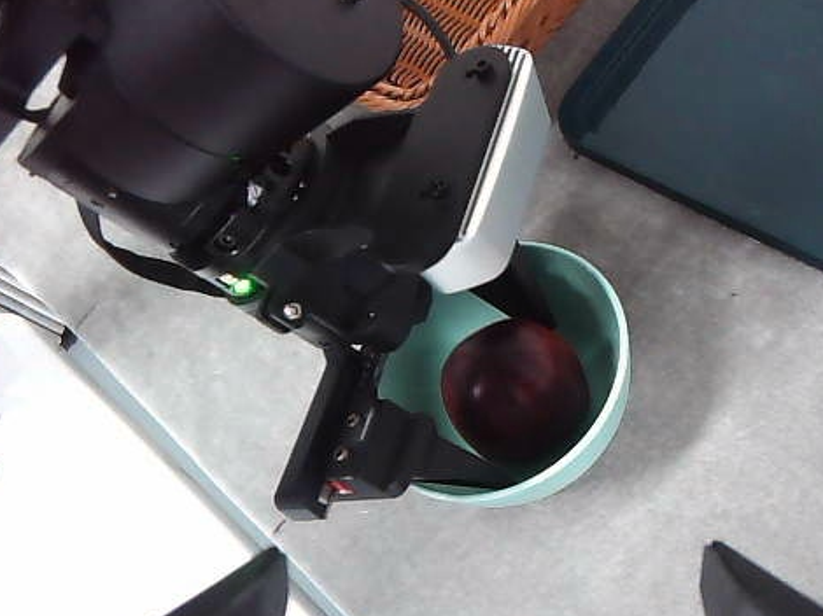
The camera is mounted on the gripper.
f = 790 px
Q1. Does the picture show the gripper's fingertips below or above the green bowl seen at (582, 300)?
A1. The gripper's fingertips appear below the green bowl seen at (582, 300) in the picture.

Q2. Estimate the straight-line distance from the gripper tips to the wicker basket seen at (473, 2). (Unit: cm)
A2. The wicker basket seen at (473, 2) is 43.2 centimetres away.

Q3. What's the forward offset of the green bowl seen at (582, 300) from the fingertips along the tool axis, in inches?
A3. It's 8.6 inches.

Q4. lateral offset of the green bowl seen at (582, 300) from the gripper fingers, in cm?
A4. Approximately 3.7 centimetres to the right.

